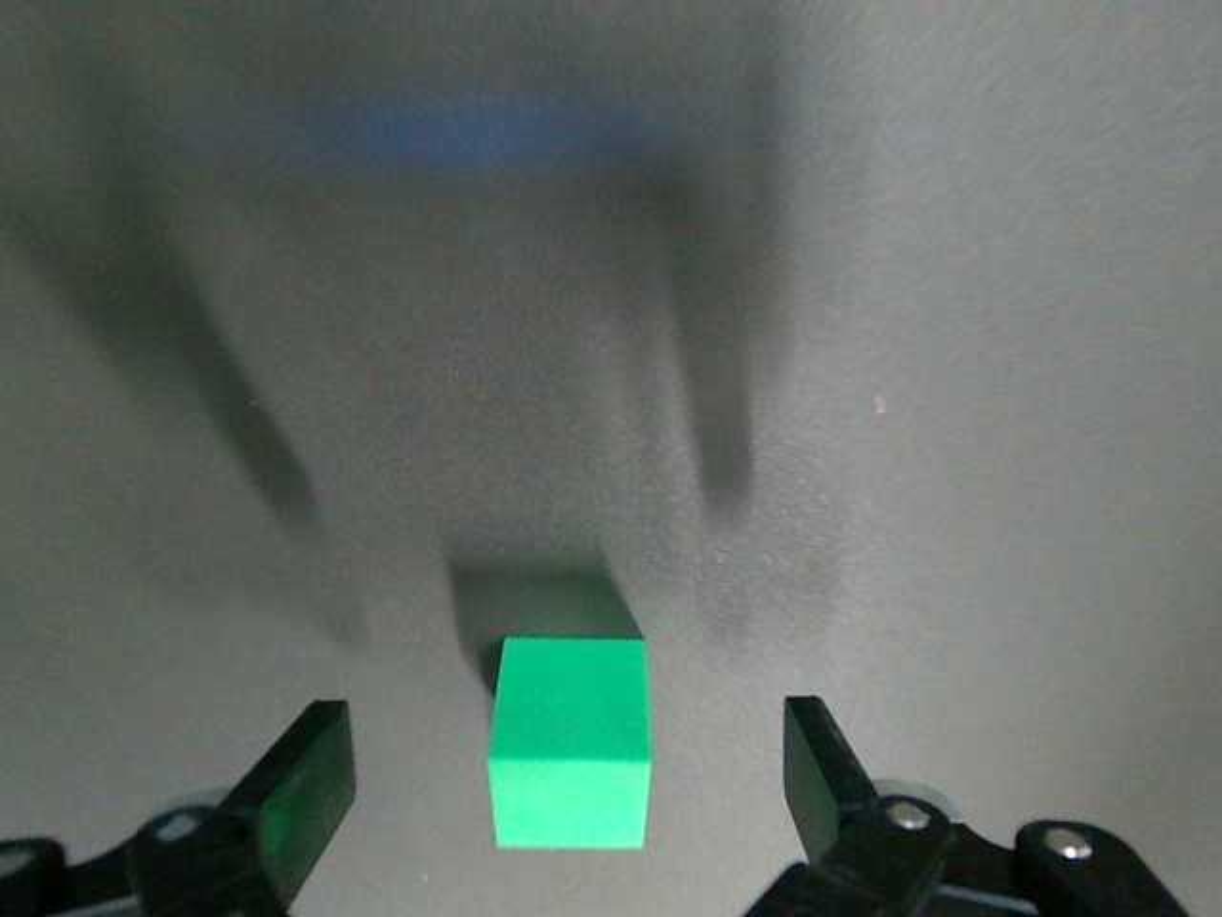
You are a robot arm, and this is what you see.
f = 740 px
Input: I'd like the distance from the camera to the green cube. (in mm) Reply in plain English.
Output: The estimated depth of the green cube from the camera is 157 millimeters.
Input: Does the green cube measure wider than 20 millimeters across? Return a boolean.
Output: True
